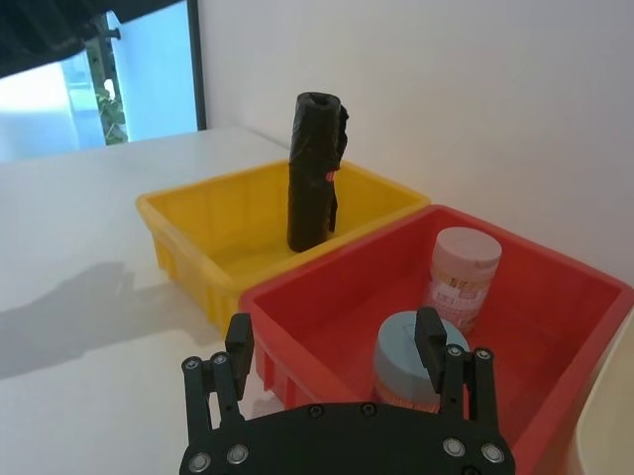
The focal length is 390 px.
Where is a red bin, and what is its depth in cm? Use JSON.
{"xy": [555, 327], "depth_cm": 32.9}
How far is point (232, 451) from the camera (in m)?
0.10
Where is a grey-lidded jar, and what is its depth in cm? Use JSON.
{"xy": [404, 358], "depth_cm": 19.9}
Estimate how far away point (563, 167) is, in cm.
37.3
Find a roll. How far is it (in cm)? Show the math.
Location: (316, 170)
Opposite edges: (289, 170), (334, 175)
Apparent size = sqrt((334 - 289)^2 + (175 - 170)^2) = 45 px
Actual size: about 4.4 cm
Distance from the camera = focal length * actual size / apparent size = 390 * 4.4 / 45 = 38.1 cm
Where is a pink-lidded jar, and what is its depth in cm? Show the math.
Location: (463, 272)
Opposite edges: (430, 266), (488, 288)
Apparent size = sqrt((488 - 430)^2 + (288 - 266)^2) = 62 px
Actual size: about 4.7 cm
Distance from the camera = focal length * actual size / apparent size = 390 * 4.7 / 62 = 29.6 cm
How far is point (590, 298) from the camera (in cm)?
30.0
